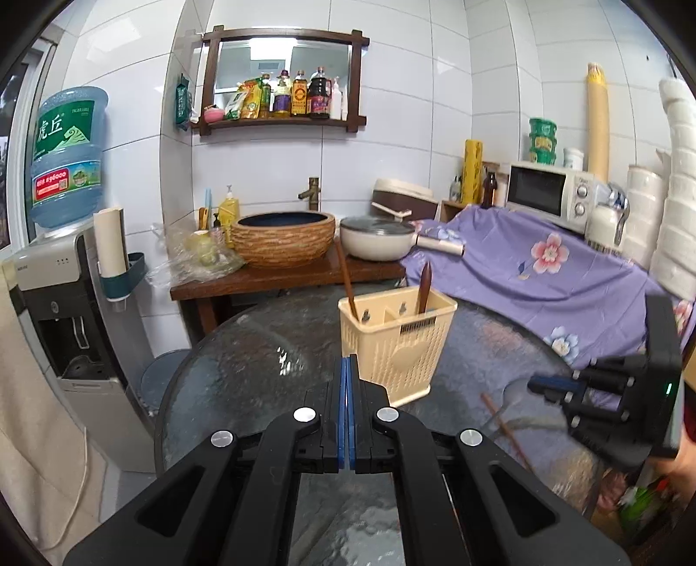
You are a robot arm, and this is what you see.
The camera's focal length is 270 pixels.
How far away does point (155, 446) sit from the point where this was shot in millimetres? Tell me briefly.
Somewhere near 249 millimeters.
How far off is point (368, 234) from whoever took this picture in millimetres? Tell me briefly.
871 millimeters, roughly.
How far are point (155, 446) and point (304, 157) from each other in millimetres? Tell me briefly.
approx 1178 millimeters
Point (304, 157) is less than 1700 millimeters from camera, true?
Yes
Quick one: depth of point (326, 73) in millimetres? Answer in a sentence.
It's 935 millimeters away.
